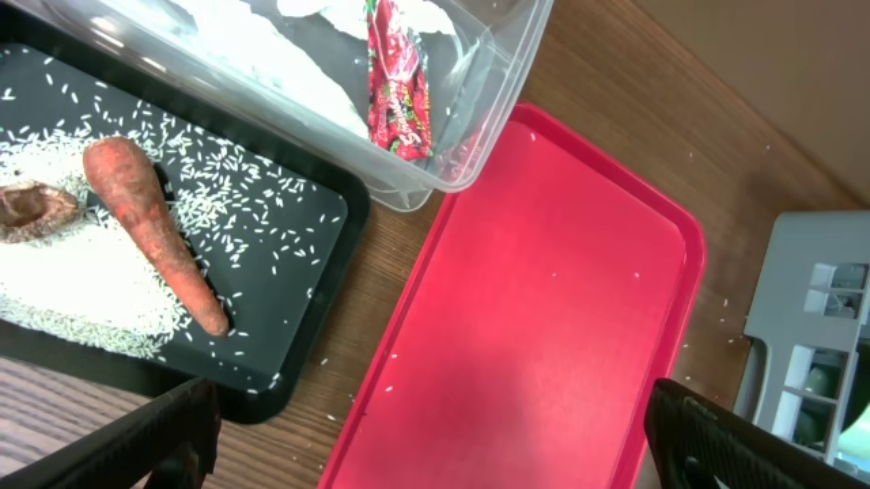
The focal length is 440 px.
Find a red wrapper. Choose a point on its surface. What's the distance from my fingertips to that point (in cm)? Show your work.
Where the fingertips would meet: at (431, 402), depth ≈ 9.5 cm
Red wrapper: at (400, 127), depth ≈ 35.8 cm
Ahead = object depth - fingertip depth = 35.8 - 9.5 = 26.3 cm
Right of the fingertips ≈ -2.8 cm
Down from the fingertips ≈ -13.1 cm
Straight-line distance = √(ahead² + right² + down²) = √(26.3² + (-2.8)² + (-13.1)²) = 29.5 cm
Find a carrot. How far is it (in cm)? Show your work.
Pixel: (118, 170)
Edge pixels: (101, 140), (217, 335)
Size in pixels = √((217 - 101)² + (335 - 140)²) = 227 px
Real size ≈ 14.3 cm
Depth = focal length × real size / size in pixels = 440 × 14.3 / 227 = 27.7 cm
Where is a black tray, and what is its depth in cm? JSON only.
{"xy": [146, 378], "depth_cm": 29.6}
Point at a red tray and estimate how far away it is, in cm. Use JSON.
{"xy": [530, 344], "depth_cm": 41.2}
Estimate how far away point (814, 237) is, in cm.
50.7
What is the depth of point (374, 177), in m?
0.354
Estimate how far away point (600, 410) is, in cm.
44.0
